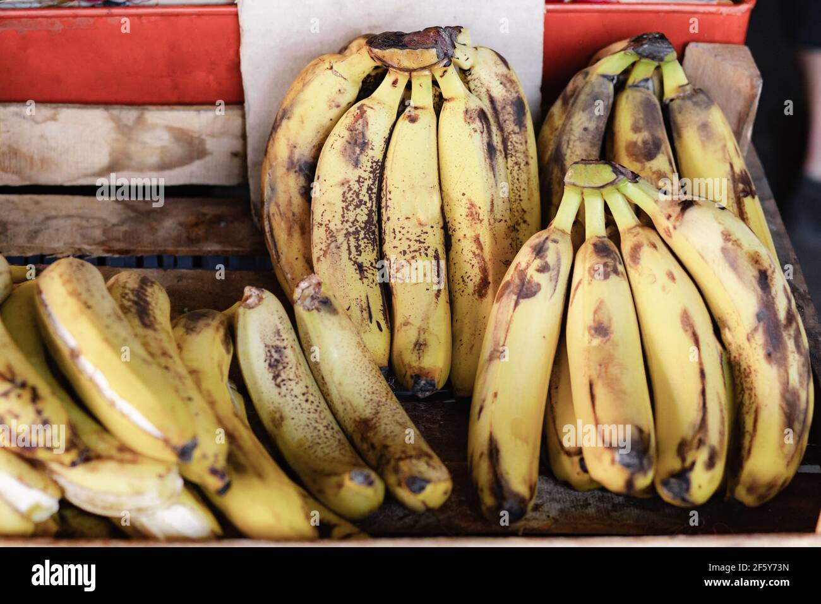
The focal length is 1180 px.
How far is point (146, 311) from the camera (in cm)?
61.3
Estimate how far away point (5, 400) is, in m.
0.543
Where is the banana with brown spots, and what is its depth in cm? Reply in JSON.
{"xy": [744, 333], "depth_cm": 63.0}
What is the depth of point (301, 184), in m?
0.758
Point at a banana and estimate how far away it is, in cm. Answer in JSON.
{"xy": [515, 360], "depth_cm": 63.9}
